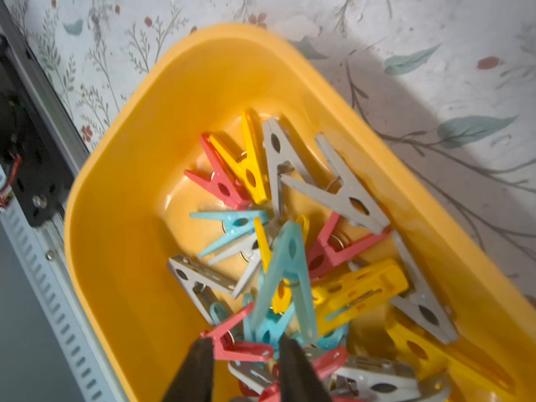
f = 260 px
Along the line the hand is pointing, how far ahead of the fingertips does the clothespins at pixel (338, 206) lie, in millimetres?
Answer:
61 millimetres.
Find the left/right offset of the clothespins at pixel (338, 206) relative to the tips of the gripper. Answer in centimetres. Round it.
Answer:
Right 5 centimetres.
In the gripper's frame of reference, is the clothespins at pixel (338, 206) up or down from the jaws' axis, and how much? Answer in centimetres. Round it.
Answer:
Up 3 centimetres.
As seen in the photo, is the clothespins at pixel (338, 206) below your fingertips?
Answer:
No.
